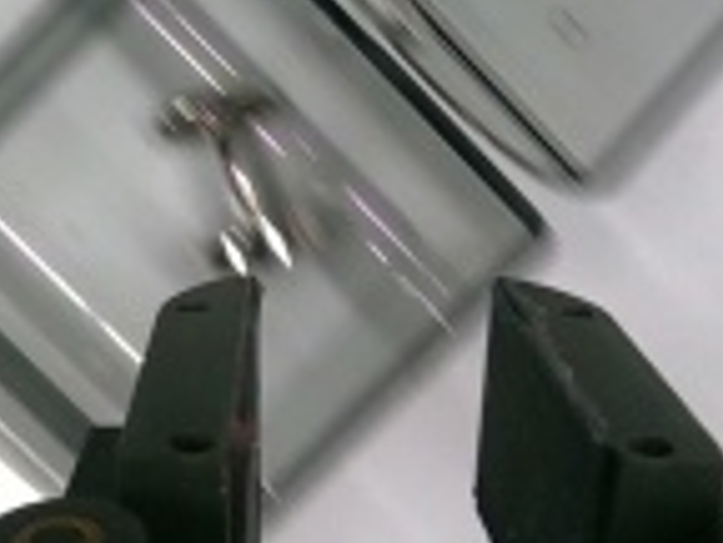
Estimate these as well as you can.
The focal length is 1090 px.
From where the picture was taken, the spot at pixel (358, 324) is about 17 centimeters away.
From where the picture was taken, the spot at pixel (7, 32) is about 16 centimeters away.
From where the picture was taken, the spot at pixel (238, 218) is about 16 centimeters away.
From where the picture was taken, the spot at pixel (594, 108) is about 17 centimeters away.
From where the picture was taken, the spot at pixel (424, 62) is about 16 centimeters away.
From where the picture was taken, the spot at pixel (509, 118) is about 17 centimeters away.
